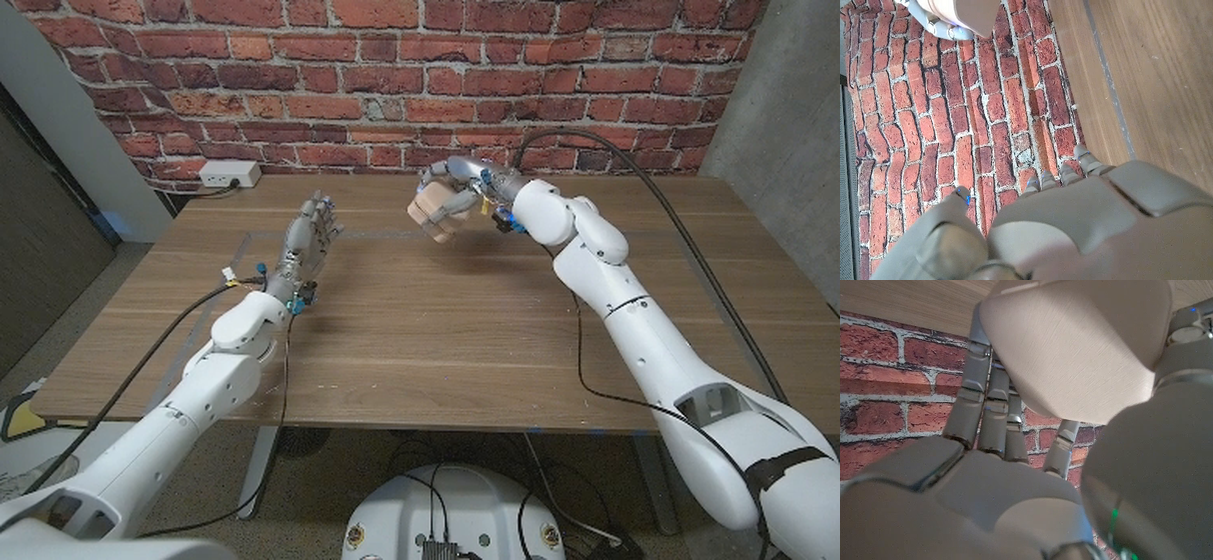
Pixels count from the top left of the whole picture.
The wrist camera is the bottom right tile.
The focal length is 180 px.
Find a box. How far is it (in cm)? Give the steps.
Pixel: (1078, 341)
Endpoints: (992, 346), (1163, 346)
Span in pixels = 1163 - 992 = 171 px
True span ≈ 8.8 cm
Depth = focal length × true span / span in pixels = 180 × 8.8 / 171 = 9.3 cm
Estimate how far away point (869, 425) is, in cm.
34.1
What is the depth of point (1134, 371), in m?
0.088
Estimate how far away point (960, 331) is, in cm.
42.0
